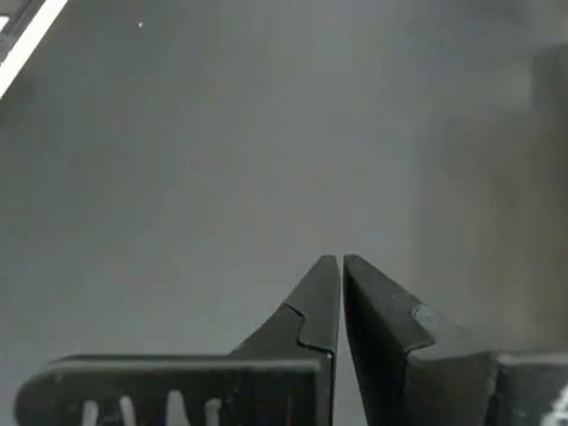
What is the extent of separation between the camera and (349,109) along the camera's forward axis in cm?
31.3

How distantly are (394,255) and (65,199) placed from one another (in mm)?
242

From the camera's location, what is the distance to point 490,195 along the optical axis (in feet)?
0.905

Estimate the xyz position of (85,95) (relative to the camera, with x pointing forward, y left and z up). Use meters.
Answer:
(0.332, 0.164, 0.098)

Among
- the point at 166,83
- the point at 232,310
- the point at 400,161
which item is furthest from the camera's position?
the point at 166,83

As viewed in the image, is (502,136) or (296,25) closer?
(502,136)

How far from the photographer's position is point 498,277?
0.252 meters

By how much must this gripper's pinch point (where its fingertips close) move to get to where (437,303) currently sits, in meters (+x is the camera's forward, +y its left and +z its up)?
(0.140, -0.083, -0.041)

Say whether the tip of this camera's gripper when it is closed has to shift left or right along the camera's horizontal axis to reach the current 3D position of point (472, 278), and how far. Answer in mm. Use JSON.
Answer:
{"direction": "right", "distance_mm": 110}

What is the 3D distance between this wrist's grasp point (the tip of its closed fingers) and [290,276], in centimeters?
15.6

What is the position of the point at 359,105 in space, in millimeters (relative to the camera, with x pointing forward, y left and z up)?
(314, -62, 88)

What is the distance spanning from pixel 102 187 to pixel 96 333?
4.16 inches

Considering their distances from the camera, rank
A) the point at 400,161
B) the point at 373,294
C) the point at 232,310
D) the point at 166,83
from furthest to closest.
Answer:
the point at 166,83
the point at 400,161
the point at 232,310
the point at 373,294

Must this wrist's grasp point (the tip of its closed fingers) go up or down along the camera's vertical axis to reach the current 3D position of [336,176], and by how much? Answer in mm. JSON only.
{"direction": "up", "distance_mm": 46}

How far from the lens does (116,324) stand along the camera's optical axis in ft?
0.838

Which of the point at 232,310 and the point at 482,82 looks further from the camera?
the point at 482,82

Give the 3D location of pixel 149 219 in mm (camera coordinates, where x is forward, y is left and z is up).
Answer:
(284, 96, -5)

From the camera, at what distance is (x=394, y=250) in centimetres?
26.4

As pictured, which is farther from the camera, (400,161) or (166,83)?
(166,83)

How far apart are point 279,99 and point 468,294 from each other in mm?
207

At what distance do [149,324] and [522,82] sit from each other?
0.351 meters

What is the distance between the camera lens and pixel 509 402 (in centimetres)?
3.5

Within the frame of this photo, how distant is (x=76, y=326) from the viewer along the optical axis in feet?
0.843

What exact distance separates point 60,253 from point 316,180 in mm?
187

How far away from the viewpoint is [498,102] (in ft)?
1.013

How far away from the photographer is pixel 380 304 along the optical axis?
73 millimetres

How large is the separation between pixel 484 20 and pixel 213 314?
0.352m
